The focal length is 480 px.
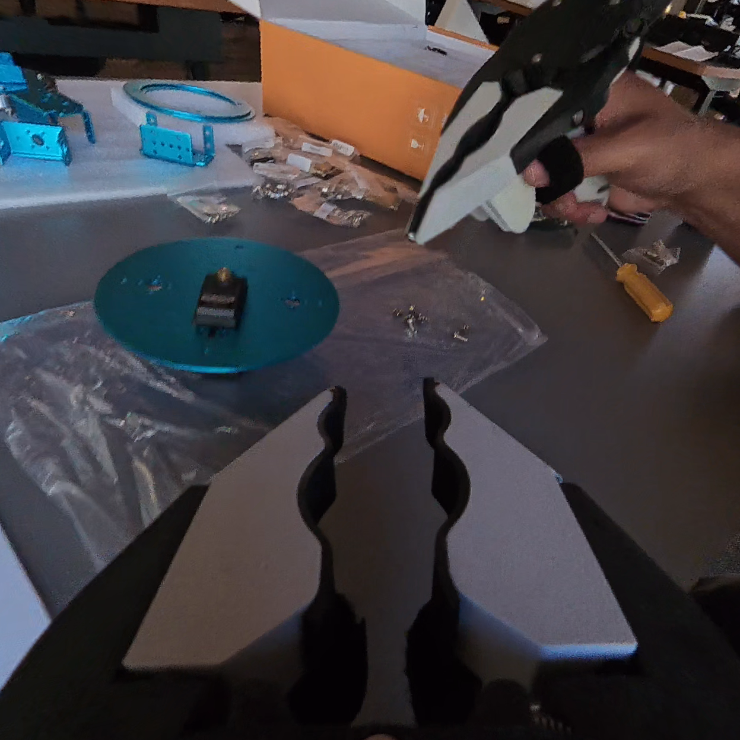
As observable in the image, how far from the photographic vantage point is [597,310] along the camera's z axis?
0.38 metres

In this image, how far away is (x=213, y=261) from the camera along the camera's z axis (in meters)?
0.29

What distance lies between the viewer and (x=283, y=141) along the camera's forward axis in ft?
1.73

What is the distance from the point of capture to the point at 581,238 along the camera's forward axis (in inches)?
18.97

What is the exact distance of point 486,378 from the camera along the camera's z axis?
0.959 feet

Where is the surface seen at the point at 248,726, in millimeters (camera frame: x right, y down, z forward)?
(-14, 43, 52)

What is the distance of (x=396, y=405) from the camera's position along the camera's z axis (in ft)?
0.86

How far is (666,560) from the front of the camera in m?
0.21

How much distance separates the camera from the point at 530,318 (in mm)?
348

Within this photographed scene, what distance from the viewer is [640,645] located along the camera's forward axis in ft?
0.19
